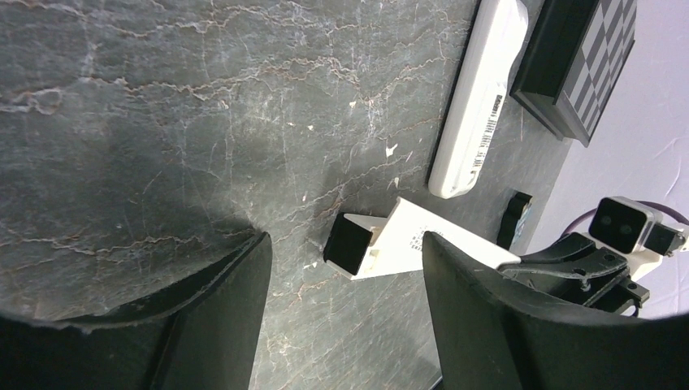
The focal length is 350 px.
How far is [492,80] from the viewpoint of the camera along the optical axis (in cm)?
21.7

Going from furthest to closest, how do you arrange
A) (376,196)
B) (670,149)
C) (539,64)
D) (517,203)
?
1. (670,149)
2. (517,203)
3. (539,64)
4. (376,196)

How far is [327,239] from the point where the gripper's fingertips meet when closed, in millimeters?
38

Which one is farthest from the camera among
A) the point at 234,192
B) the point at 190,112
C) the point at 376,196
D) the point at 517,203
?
the point at 517,203

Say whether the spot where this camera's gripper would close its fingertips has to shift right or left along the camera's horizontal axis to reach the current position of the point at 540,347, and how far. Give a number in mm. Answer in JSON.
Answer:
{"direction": "right", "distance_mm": 34}

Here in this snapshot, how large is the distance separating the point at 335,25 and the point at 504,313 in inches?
4.65

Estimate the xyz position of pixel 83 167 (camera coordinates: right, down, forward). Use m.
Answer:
(-0.071, -0.008, 0.092)

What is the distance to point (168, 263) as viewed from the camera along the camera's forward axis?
0.122 meters

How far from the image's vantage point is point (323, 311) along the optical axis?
20.9 cm

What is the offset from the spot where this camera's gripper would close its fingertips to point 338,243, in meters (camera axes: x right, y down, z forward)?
(-0.004, 0.006, 0.034)

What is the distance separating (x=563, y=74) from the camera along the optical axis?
0.926 ft

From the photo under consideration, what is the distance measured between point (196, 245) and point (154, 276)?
0.65 inches

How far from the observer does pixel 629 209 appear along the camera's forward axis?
0.304 metres

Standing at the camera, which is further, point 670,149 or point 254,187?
point 670,149

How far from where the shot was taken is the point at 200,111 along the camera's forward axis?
0.110 metres

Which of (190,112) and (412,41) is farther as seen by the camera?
(412,41)

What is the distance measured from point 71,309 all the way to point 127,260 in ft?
0.064

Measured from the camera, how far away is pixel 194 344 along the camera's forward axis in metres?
0.075

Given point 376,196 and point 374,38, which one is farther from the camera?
point 376,196

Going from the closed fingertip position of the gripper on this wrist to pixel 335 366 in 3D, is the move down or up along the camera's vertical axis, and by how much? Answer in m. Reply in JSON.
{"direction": "down", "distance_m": 0.104}

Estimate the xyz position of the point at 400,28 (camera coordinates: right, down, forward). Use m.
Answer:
(0.024, -0.080, 0.167)

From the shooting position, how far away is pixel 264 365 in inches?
7.31

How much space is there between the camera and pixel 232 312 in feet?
0.326

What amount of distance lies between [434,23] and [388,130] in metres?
0.061

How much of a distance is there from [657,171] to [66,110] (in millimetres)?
799

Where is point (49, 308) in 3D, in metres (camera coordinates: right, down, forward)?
(-0.086, 0.032, 0.099)

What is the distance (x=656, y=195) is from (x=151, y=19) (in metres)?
0.785
